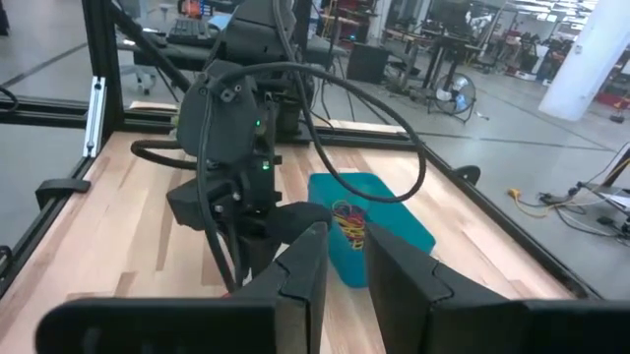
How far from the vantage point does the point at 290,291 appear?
0.061 m

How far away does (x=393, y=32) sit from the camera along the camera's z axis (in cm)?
466.8

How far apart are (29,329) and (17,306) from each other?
0.113 feet

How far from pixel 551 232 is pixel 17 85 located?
14.468 feet

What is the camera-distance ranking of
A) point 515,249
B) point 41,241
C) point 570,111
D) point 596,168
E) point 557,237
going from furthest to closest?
point 570,111 > point 596,168 > point 557,237 > point 515,249 > point 41,241

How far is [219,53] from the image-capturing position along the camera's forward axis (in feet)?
1.020

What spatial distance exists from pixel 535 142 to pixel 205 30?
13.941ft

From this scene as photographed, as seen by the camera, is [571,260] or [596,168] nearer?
[571,260]

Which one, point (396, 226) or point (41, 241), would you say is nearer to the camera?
point (41, 241)

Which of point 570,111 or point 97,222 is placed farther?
point 570,111

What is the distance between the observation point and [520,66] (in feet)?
15.528

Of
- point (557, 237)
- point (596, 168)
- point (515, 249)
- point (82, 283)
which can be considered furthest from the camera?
point (596, 168)

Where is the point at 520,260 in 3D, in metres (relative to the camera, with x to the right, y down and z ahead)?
(0.340, 0.135, 0.533)

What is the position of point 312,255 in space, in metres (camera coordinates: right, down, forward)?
(-0.001, 0.019, 0.079)

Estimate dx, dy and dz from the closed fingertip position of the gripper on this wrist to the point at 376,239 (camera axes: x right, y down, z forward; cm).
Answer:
(0.6, -0.1, -1.8)

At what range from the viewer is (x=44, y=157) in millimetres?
524

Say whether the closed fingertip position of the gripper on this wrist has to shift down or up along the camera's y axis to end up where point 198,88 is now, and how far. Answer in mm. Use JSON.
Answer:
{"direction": "up", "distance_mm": 90}

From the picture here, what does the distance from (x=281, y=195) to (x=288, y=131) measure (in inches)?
16.03

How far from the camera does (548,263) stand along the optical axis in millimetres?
525

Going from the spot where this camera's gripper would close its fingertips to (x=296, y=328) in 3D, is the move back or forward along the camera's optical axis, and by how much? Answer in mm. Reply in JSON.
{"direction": "back", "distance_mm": 62}

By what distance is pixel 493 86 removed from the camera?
4821 mm

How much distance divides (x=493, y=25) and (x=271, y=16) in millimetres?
5429

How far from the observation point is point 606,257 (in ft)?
7.192

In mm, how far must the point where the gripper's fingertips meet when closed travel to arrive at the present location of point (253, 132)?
172

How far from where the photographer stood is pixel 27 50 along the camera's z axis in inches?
130.80

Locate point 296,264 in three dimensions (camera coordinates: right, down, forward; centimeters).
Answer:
(-0.5, 2.0, 7.4)

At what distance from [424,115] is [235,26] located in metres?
4.141
